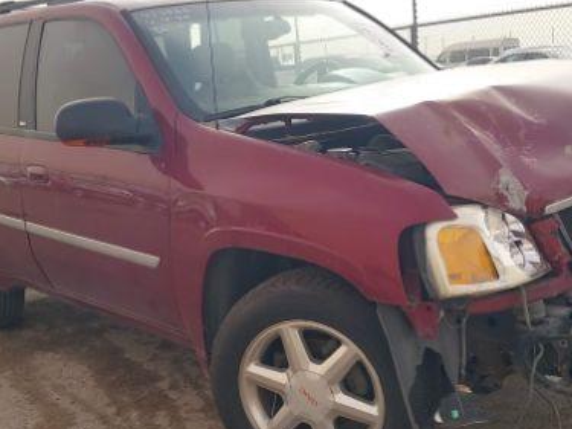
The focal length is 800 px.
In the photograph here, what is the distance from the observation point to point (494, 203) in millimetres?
2409

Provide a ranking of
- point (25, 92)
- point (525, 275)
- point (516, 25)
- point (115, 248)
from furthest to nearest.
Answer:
1. point (516, 25)
2. point (25, 92)
3. point (115, 248)
4. point (525, 275)

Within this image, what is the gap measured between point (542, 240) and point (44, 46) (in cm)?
266

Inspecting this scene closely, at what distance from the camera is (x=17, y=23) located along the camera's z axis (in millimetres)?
4286

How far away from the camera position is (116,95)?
11.4 ft

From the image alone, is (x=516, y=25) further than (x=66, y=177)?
Yes

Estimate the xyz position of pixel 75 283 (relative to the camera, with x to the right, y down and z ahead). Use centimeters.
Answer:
(-101, 33, 385)

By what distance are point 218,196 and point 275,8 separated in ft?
5.10

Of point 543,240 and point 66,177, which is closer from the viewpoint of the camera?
point 543,240

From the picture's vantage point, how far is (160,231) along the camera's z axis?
315 centimetres

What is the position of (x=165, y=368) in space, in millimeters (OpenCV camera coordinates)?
(-621, 794, 4086)

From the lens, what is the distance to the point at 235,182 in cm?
282

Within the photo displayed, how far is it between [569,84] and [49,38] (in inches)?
96.7

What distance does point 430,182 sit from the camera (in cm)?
259

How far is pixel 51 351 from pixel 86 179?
1.50 metres

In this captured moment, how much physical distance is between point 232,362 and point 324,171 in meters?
0.79

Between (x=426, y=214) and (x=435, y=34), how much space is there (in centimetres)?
1047

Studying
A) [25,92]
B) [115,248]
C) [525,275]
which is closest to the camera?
[525,275]

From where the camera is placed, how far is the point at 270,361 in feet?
9.40

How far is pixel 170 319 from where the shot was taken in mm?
3301

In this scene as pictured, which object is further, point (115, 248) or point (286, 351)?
point (115, 248)

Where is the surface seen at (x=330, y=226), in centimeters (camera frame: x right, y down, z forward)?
(14, 4, 252)

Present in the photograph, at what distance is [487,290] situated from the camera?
2.35 metres
